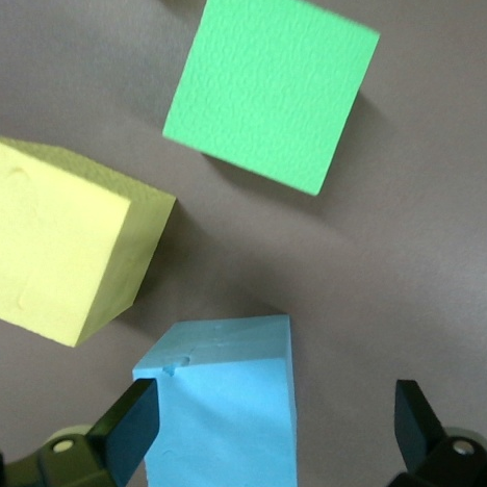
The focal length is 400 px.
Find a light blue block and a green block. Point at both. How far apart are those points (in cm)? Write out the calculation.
Light blue block: pixel (226, 442), depth ≈ 15.9 cm
Green block: pixel (276, 66), depth ≈ 14.0 cm
Offset in the image plane ≈ 14.2 cm
Depth offset = 15.9 - 14.0 = 1.9 cm
Total distance = √(offset in the image plane² + depth offset²) = √(14.2² + 1.9²) = 14.3 cm
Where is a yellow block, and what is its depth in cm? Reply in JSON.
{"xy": [63, 230], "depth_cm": 14.8}
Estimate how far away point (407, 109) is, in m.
0.203
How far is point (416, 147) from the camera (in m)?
0.206
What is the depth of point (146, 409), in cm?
14.0
